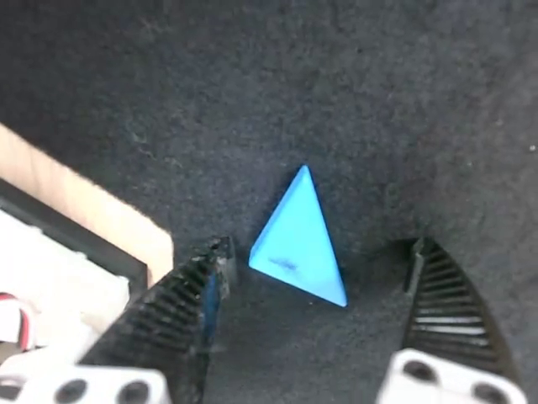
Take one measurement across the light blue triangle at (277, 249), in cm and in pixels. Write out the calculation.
Real size ≈ 2.7 cm
Edges: (248, 258), (327, 234)
Size in the image = √((327 - 248)² + (258 - 234)²) = 83 px
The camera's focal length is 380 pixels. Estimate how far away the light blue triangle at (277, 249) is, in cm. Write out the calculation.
Depth = focal length · real size / size in the image = 380 · 2.7 / 83 = 12.4 cm
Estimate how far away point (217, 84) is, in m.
0.097
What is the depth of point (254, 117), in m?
0.101
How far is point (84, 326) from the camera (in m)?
0.127
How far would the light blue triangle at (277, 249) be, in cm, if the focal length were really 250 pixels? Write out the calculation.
Depth = focal length · real size / size in the image = 250 · 2.7 / 83 = 8.1 cm
